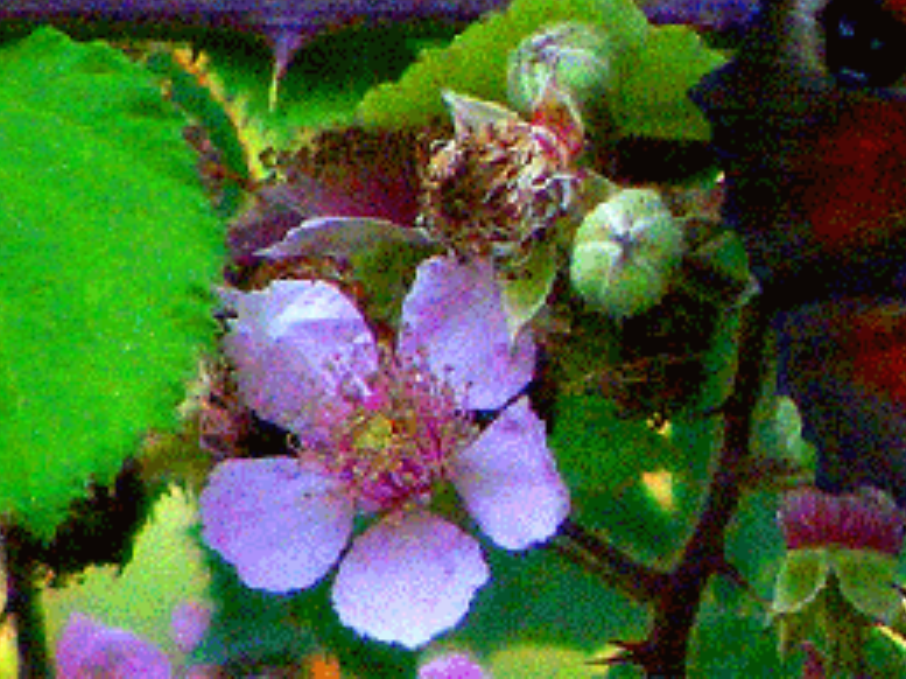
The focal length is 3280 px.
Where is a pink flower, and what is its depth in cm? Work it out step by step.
Position in the image: (383, 449)
Opposite edges: (362, 631), (428, 260)
Size in the image = sqrt((428 - 362)^2 + (631 - 260)^2) = 377 px
Real size ≈ 2.2 cm
Distance from the camera = focal length * real size / size in the image = 3280 * 2.2 / 377 = 19.1 cm
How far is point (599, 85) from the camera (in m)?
0.17
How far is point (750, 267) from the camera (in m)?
0.18
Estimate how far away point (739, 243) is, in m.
0.18
